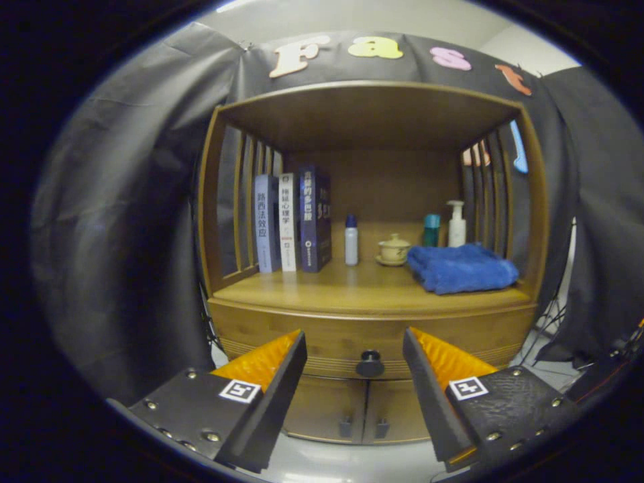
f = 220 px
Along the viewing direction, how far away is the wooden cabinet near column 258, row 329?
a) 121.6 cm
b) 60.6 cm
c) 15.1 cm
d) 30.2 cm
d)
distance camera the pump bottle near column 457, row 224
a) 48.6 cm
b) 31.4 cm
a)
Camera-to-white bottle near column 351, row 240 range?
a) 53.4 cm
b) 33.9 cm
a)
